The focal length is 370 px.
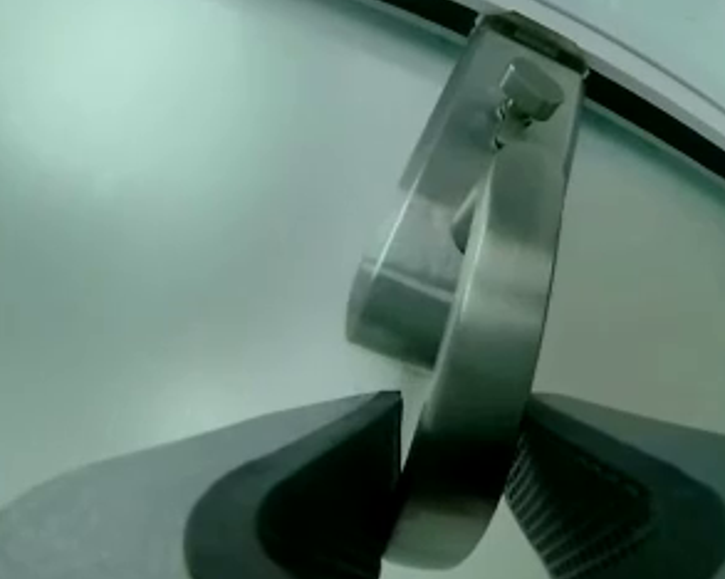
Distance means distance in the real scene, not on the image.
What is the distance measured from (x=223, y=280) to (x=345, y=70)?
120mm

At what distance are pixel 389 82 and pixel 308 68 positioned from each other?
0.044 meters

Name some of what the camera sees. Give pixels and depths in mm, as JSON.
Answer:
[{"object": "door handle", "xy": [491, 261], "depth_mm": 93}]

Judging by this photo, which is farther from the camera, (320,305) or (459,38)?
(459,38)

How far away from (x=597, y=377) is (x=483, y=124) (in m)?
0.130

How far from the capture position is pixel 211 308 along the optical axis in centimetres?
14.9

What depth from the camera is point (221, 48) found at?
0.172 meters

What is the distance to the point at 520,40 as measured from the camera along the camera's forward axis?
0.157 metres

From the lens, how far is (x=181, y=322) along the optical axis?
148 millimetres

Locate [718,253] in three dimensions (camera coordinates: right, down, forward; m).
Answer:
(0.225, -0.013, 0.172)

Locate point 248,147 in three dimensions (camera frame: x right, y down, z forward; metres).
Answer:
(-0.054, -0.063, 0.163)

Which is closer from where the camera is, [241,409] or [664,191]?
[241,409]

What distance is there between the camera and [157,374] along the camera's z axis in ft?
0.471

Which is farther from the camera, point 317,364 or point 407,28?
point 407,28

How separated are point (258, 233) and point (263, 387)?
61 millimetres

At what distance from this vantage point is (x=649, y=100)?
15.9 centimetres

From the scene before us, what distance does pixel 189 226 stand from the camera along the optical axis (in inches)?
6.09

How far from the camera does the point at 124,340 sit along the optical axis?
0.145 meters
